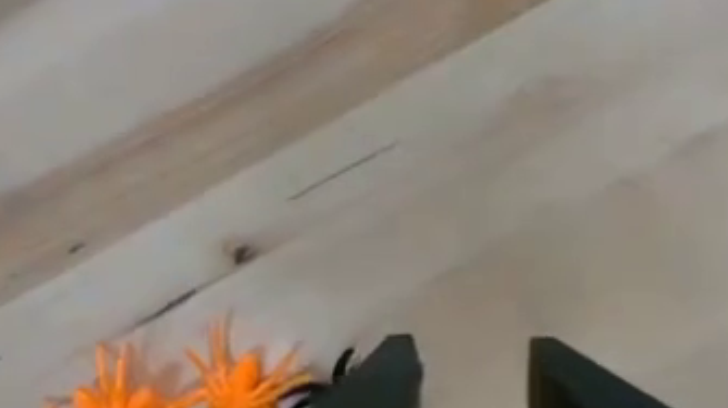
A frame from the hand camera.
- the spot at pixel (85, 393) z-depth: 16.2 cm.
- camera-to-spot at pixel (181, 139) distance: 15.6 cm.
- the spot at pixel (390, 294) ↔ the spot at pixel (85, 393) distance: 7.3 cm.
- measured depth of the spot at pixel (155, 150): 15.7 cm.
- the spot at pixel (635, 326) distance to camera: 14.8 cm.
